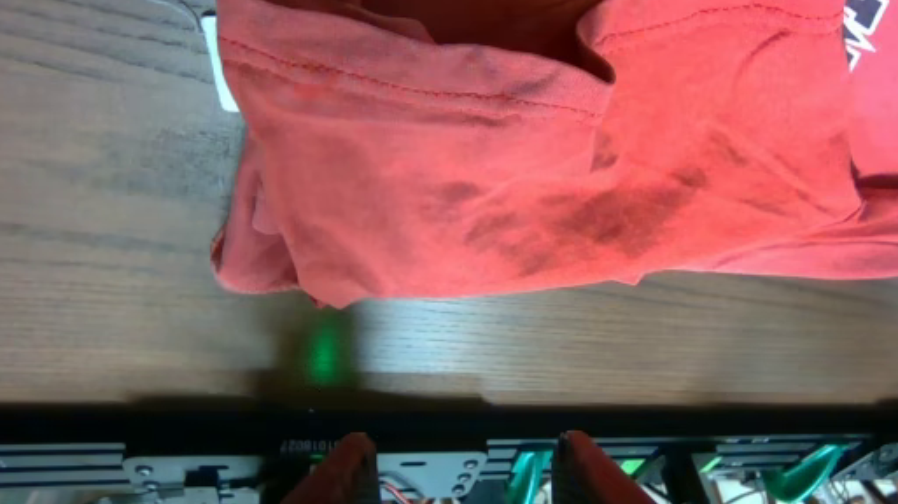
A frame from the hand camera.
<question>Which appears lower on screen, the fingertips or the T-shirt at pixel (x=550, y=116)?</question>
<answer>the fingertips</answer>
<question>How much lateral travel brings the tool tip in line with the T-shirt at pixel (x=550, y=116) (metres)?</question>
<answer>0.024 right</answer>
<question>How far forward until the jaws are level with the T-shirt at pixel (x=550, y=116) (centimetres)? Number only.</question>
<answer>8.6</answer>
